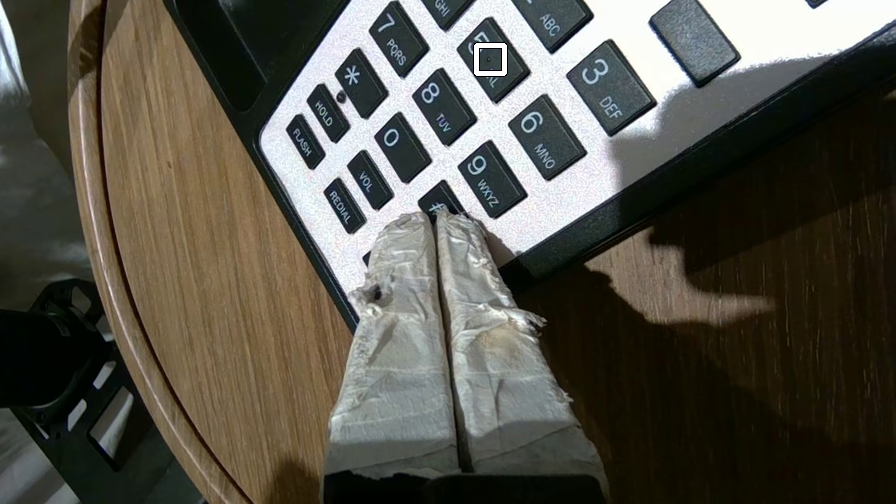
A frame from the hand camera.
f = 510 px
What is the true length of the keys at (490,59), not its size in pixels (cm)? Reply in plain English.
1.5 cm end to end.
